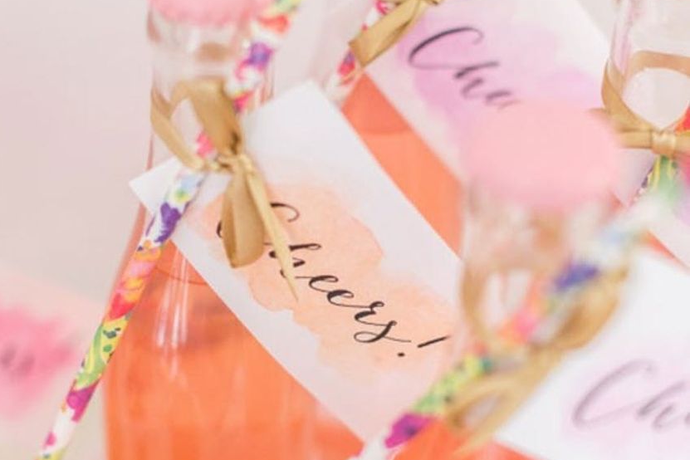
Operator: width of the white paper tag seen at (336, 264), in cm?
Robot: about 5.2 cm
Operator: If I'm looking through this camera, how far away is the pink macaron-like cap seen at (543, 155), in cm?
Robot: about 47.1 cm
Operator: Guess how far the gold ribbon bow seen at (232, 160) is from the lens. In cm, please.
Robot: about 56.1 cm
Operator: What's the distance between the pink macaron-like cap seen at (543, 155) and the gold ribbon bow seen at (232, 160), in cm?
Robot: about 11.1 cm
